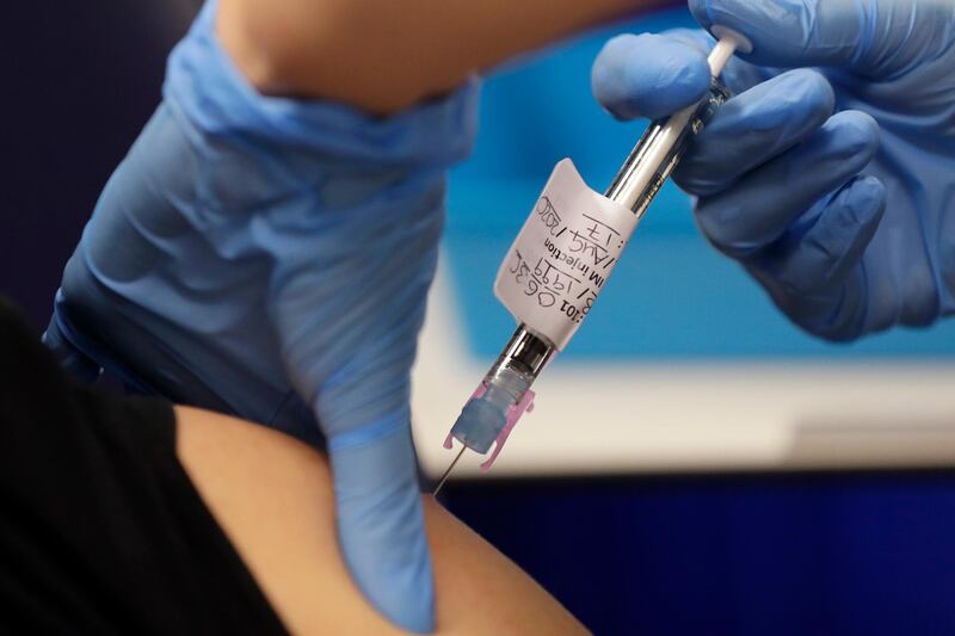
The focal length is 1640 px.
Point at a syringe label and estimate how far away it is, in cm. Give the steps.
Location: (564, 254)
Edges: (533, 328), (590, 190)
Size in pixels = sqrt((590 - 533)^2 + (328 - 190)^2) = 149 px
Physical size: about 3.4 cm
Depth = focal length * physical size / size in pixels = 1640 * 3.4 / 149 = 37.4 cm
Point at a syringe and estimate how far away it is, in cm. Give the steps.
Location: (624, 191)
Edges: (435, 492), (735, 34)
Size in pixels = sqrt((735 - 435)^2 + (492 - 34)^2) = 548 px
Physical size: about 12.9 cm
Depth = focal length * physical size / size in pixels = 1640 * 12.9 / 548 = 38.6 cm
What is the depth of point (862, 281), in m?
0.481
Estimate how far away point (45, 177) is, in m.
0.458
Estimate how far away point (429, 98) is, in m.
0.335
